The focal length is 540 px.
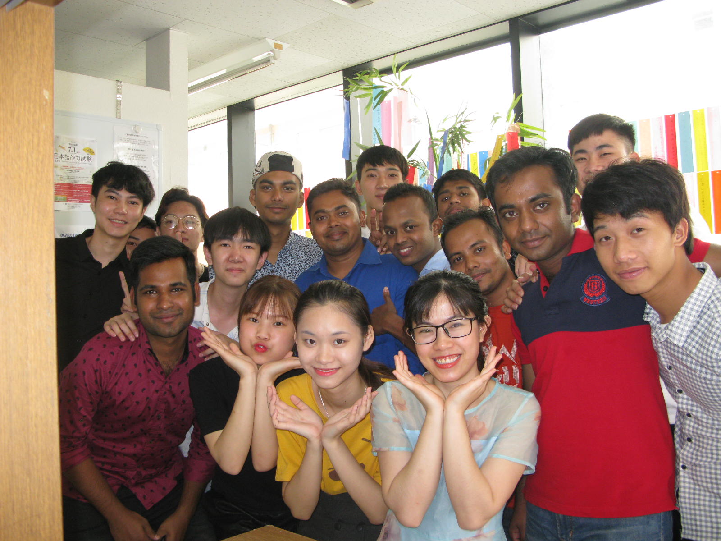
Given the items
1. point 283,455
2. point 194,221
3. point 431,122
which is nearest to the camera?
point 283,455

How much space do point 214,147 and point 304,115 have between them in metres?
1.44

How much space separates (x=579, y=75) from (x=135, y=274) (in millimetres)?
3087

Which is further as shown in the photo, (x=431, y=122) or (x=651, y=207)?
(x=431, y=122)

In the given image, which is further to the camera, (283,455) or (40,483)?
(283,455)

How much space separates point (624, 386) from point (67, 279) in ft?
7.51

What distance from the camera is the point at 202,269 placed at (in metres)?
2.89

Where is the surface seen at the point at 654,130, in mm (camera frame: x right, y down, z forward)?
(1766, -844, 3238)

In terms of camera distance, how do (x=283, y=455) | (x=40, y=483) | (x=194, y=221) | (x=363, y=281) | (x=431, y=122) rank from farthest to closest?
1. (x=431, y=122)
2. (x=194, y=221)
3. (x=363, y=281)
4. (x=283, y=455)
5. (x=40, y=483)

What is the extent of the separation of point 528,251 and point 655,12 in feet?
8.46

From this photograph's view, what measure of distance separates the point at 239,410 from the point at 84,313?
3.82 feet

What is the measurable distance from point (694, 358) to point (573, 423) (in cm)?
34

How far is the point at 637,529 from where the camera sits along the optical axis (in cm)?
133

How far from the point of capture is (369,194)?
9.87ft

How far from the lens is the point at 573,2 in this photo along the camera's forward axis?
11.4 ft

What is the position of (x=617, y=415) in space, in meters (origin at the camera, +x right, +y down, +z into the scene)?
(0.66, 0.37, 1.39)

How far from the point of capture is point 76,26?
3.93m

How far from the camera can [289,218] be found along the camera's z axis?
9.16 ft

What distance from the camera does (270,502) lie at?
183cm

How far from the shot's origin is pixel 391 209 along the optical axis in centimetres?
233

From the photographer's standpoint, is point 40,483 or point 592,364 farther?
point 592,364

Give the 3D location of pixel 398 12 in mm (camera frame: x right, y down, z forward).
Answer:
(260, -1757, 3674)

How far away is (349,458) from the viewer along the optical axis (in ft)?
4.88
